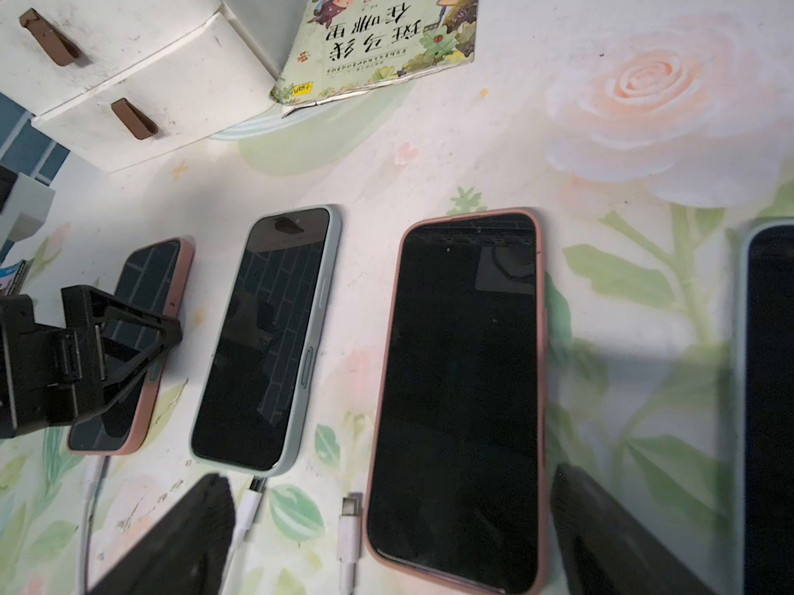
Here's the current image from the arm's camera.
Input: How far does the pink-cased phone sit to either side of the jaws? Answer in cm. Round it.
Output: right by 4
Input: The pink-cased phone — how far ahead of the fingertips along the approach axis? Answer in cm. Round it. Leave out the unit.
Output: 7
